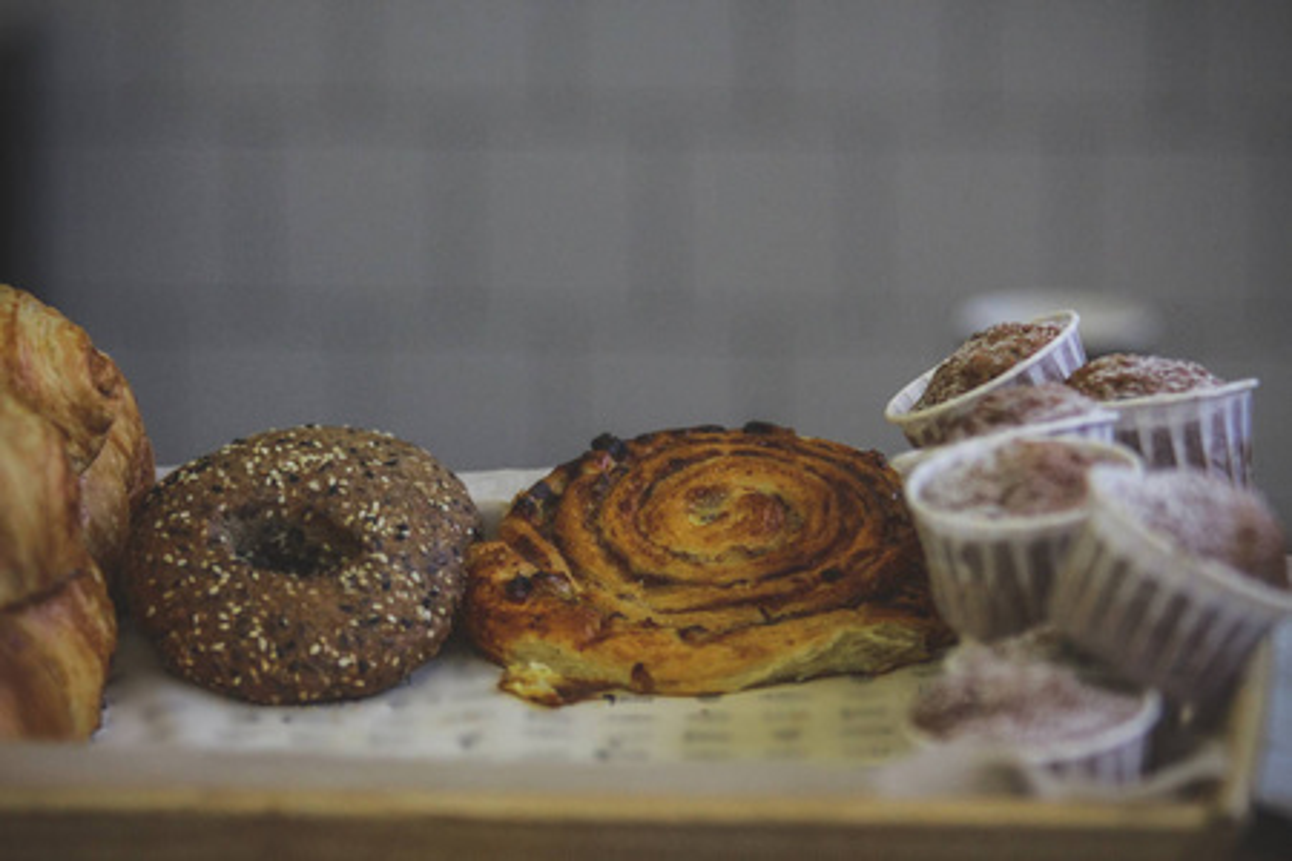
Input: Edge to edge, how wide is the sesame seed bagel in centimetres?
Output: around 11.3 cm
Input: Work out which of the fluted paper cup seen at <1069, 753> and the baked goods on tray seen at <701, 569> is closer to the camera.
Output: the fluted paper cup
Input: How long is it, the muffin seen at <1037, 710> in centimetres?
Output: around 5.7 cm
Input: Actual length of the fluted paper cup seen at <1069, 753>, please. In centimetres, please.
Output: around 5.9 cm
